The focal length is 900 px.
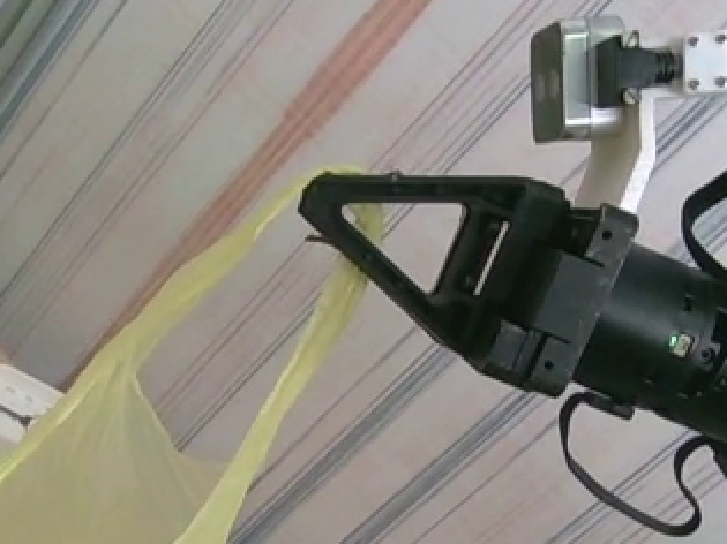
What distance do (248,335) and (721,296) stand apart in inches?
21.23

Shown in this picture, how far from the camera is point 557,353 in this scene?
0.966ft

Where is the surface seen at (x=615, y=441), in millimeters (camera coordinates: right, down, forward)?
(205, 139, 739)

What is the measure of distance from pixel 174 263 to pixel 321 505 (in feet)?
0.857

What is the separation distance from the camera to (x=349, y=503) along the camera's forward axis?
0.804 m

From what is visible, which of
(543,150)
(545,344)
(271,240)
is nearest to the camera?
(545,344)

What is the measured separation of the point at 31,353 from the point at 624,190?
2.312ft

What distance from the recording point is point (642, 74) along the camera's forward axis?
31.8 centimetres

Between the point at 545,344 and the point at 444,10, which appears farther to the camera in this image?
the point at 444,10

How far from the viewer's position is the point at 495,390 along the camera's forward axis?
761 millimetres

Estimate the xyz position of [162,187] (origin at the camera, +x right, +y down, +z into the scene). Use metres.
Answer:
(-0.183, -0.076, 0.822)

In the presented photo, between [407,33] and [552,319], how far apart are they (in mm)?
505

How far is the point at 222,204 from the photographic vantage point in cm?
80.9

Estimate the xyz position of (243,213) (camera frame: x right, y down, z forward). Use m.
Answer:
(-0.107, -0.051, 0.804)

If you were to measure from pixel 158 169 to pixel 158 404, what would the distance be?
221 mm

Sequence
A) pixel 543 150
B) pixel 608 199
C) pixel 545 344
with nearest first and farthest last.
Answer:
pixel 545 344, pixel 608 199, pixel 543 150

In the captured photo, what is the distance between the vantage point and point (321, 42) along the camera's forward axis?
77.2 centimetres

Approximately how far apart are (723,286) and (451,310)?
0.332ft

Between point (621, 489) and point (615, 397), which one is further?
point (621, 489)

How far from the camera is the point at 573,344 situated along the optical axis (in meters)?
0.295

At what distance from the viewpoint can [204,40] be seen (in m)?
0.798

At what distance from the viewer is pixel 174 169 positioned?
81.7cm
